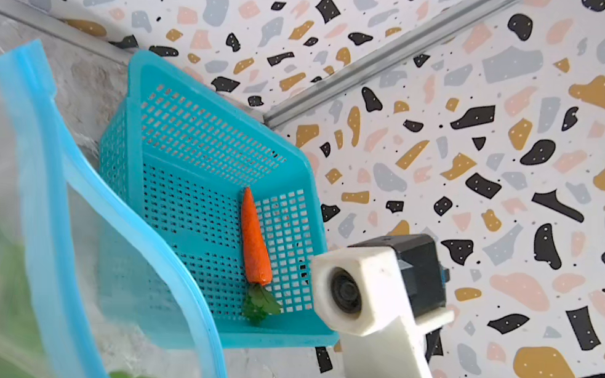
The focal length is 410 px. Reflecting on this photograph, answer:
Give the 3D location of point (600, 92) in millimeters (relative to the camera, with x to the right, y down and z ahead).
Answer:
(381, -115, 686)

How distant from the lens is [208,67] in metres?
0.654

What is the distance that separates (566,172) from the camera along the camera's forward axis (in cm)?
69.3

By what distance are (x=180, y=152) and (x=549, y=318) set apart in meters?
0.568

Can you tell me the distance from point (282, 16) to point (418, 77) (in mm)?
275

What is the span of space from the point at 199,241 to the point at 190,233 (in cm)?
1.8

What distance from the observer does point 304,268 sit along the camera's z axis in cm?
61.7

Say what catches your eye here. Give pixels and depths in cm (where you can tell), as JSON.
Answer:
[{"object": "light-blue zipper", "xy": [54, 199]}, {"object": "orange carrot", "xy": [254, 237], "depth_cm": 61.0}]

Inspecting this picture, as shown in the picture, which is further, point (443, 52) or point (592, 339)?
point (443, 52)

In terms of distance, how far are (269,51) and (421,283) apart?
54.8cm

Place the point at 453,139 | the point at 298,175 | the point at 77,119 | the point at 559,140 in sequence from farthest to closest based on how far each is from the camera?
1. the point at 453,139
2. the point at 559,140
3. the point at 298,175
4. the point at 77,119

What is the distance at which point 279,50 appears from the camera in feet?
2.230

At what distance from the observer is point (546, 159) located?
70.2 cm

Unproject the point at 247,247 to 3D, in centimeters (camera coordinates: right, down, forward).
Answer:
(-8.5, 8.2, 60.4)

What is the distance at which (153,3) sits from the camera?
1.632ft

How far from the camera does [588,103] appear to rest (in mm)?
690

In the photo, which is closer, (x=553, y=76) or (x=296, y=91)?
(x=553, y=76)

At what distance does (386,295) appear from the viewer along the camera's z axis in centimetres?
17.2
